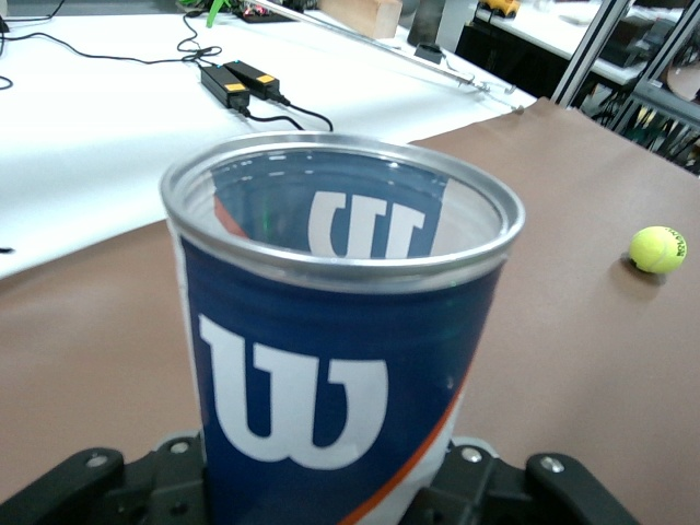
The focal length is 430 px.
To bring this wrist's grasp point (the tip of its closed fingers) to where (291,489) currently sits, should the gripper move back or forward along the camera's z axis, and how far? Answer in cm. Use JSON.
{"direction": "back", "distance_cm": 7.1}

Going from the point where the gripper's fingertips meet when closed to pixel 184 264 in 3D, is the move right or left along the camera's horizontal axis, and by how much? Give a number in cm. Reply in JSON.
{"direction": "left", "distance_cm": 2.3}

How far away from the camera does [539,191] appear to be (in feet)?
2.302

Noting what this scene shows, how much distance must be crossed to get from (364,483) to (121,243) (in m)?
0.440

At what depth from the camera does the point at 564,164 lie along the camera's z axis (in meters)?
0.792

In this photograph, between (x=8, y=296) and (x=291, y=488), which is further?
(x=8, y=296)

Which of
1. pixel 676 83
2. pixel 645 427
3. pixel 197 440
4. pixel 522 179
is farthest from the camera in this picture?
pixel 676 83

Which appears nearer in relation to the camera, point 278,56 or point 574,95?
point 278,56

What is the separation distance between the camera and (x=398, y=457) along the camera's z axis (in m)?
0.094

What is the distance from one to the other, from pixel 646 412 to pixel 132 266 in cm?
54.8

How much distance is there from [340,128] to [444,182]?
0.636 meters

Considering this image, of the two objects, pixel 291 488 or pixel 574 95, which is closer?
pixel 291 488

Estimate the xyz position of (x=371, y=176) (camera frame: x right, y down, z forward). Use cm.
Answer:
(0.6, -2.9, 13.5)

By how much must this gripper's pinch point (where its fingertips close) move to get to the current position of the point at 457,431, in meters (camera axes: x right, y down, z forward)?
(0.104, 0.085, 0.214)

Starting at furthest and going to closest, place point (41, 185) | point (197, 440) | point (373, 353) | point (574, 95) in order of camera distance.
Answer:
point (574, 95) > point (41, 185) > point (197, 440) > point (373, 353)

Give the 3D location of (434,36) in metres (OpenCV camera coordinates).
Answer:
(0.213, -0.604, 1.103)

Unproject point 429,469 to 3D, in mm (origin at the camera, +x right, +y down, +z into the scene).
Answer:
(18, 49, 102)

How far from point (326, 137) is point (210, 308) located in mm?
74

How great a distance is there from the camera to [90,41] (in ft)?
2.549

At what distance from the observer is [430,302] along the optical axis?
80 mm

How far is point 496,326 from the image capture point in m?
0.474

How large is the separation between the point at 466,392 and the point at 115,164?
1.673 ft

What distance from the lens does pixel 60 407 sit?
324 millimetres

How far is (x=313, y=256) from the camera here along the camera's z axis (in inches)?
2.87

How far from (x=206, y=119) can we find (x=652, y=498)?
2.369 feet

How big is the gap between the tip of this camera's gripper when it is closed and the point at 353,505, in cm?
7.0

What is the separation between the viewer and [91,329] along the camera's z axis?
0.374 meters
